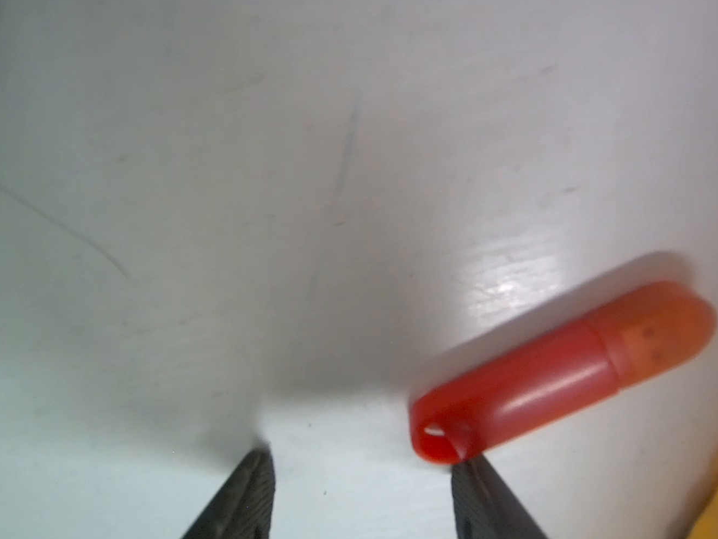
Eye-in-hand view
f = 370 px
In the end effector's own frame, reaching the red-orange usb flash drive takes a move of 1.6 inches to the right, 1.4 inches up and 0.3 inches back.
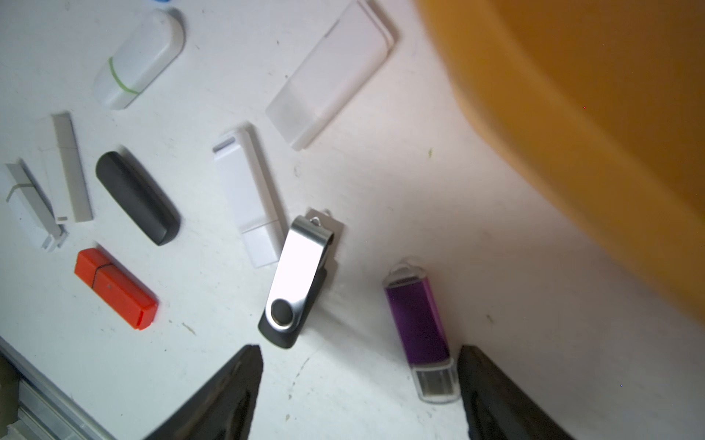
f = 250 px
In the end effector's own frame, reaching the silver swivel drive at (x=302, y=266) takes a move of 0.8 inches to the left, 1.0 inches up and 0.8 inches forward.
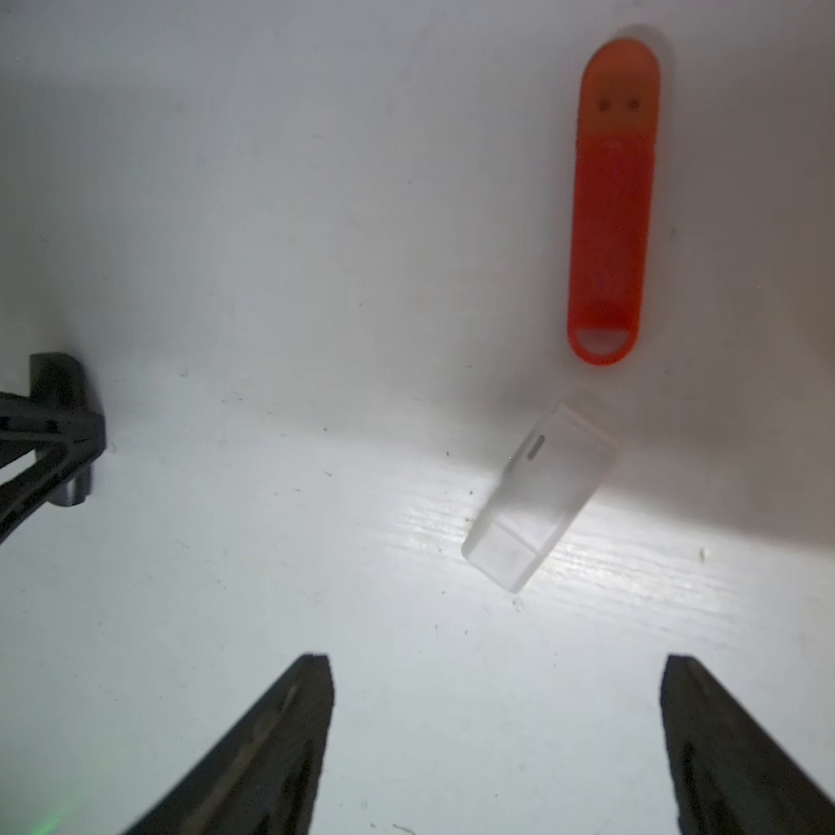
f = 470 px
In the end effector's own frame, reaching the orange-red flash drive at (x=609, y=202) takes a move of 1.1 inches to the right, 3.2 inches up and 2.0 inches forward.
